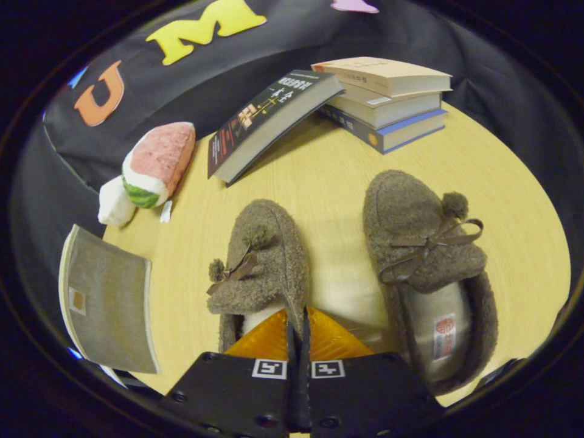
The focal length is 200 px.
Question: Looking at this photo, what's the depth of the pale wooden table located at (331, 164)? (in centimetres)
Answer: Looks like 28.0 centimetres.

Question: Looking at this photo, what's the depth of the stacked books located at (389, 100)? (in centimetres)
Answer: Looks like 18.8 centimetres.

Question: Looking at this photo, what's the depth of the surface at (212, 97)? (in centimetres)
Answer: Looks like 46.3 centimetres.

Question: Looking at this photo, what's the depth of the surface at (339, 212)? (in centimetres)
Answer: Looks like 22.4 centimetres.

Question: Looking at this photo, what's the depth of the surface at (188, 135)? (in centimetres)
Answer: Looks like 42.0 centimetres.

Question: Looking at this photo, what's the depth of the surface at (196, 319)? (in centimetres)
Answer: Looks like 19.4 centimetres.

